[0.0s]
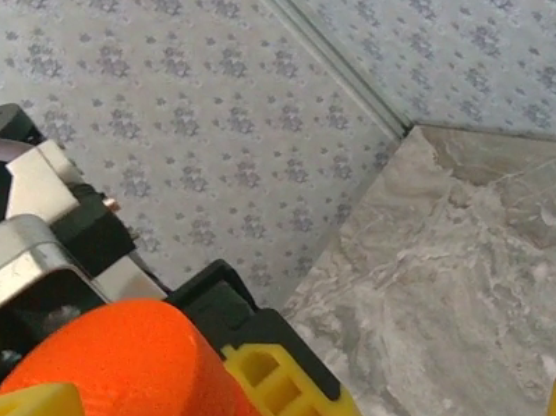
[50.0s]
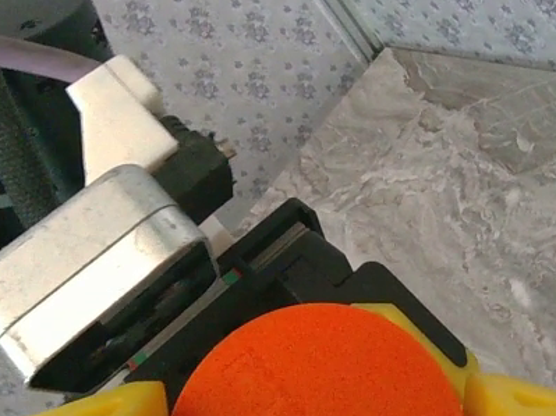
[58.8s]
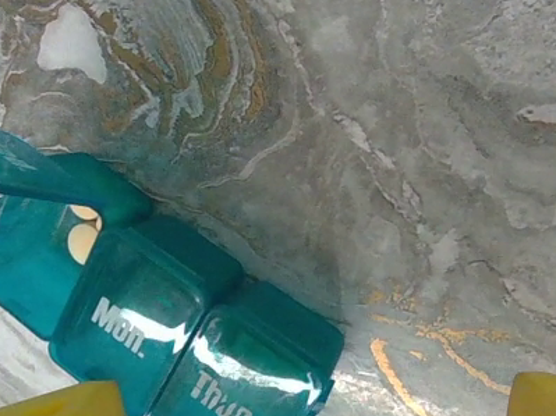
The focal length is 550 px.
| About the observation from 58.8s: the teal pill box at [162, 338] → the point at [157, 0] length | 78 millimeters |
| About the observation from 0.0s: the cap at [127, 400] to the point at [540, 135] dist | 709 millimeters |
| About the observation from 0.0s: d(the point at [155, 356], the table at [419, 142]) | 811 millimeters |
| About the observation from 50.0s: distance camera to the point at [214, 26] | 788 millimeters |
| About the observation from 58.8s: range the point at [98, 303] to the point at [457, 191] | 81 millimeters |
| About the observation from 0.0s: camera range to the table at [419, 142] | 868 millimeters |
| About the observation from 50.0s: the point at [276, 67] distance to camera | 856 millimeters |
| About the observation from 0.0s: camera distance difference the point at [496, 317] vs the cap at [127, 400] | 471 millimeters |
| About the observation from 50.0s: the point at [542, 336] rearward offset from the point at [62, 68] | 320 millimeters |
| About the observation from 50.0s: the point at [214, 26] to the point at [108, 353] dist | 736 millimeters |
